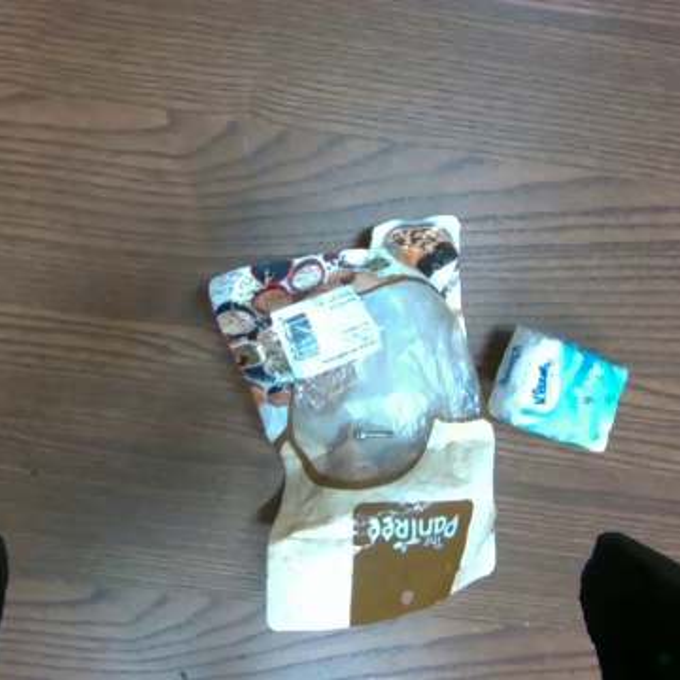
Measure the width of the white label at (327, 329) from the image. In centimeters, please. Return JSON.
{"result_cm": 4.7}
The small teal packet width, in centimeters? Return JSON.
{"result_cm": 7.1}
